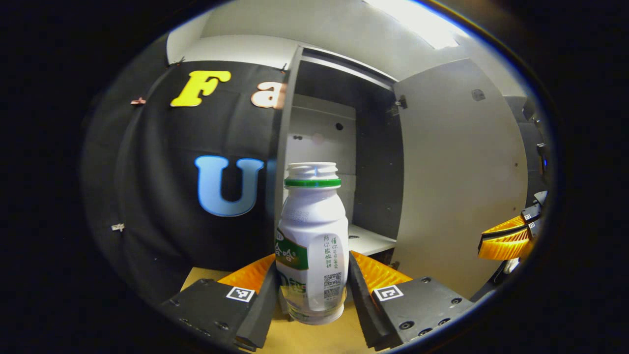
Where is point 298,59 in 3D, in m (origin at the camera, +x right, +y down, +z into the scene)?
(-0.038, -0.352, 0.298)

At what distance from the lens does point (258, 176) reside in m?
0.704

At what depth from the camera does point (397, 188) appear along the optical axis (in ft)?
1.439

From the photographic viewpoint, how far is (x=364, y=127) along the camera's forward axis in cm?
62.4

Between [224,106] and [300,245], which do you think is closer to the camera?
[300,245]

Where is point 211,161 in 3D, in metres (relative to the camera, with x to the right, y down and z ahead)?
(-0.464, -0.087, 0.607)

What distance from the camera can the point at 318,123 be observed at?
0.626 m

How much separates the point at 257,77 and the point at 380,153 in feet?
2.925

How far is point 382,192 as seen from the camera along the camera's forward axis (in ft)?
1.665

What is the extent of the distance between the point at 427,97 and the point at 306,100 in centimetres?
48.6

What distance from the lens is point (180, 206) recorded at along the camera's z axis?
520mm

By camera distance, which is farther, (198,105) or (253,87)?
(253,87)

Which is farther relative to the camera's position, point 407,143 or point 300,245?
point 407,143

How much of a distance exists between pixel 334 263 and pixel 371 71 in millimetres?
584

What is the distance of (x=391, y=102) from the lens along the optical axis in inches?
17.83

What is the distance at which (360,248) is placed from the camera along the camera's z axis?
0.373 meters

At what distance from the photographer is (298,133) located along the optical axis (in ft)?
1.945

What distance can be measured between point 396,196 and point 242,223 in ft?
2.133

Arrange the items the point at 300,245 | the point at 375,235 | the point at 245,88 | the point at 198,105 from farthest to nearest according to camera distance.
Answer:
the point at 245,88, the point at 198,105, the point at 375,235, the point at 300,245

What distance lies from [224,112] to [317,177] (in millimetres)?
818

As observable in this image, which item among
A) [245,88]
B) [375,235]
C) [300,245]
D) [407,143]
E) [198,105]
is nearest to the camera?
[300,245]

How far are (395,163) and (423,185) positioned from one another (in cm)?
13.6

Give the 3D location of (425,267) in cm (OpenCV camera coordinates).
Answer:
(30.5, 27.5, 27.9)
